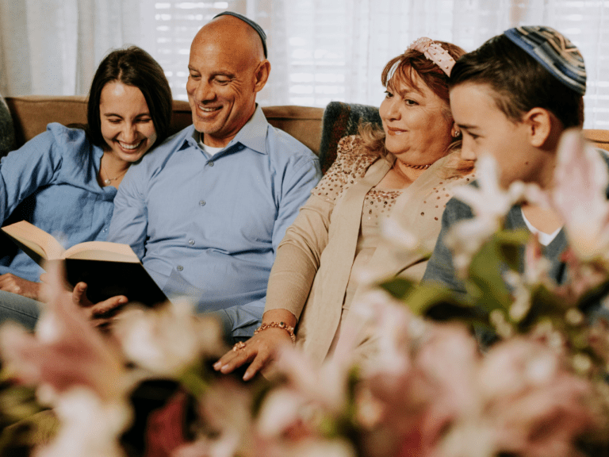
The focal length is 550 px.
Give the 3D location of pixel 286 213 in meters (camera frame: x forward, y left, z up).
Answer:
(1.65, 0.05, 0.04)

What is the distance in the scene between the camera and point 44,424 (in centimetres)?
86

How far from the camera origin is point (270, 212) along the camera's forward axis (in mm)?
1665

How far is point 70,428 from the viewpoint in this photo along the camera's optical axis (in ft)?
1.01

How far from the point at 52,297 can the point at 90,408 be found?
2.6 inches

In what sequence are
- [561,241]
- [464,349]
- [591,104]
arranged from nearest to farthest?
1. [464,349]
2. [561,241]
3. [591,104]

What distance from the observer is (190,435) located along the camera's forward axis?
1.57 feet

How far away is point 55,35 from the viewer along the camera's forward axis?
2.82m

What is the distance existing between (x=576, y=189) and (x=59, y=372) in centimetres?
33

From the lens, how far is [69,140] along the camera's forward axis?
188 cm

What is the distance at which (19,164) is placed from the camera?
1819 millimetres

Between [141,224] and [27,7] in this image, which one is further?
[27,7]

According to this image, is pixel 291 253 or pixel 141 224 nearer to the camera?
pixel 291 253

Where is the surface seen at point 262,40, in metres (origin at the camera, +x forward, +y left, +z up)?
(1.81, 0.14, 0.62)

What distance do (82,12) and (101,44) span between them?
166mm

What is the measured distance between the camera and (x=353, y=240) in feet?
4.49

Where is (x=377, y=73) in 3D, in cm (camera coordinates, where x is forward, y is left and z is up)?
(258, -35, 73)

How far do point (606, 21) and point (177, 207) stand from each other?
6.51ft

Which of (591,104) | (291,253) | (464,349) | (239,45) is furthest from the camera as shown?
(591,104)

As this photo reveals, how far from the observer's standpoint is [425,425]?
30cm

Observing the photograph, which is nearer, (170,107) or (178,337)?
(178,337)

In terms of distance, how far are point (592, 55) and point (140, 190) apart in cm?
198

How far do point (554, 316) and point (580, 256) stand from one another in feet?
0.18
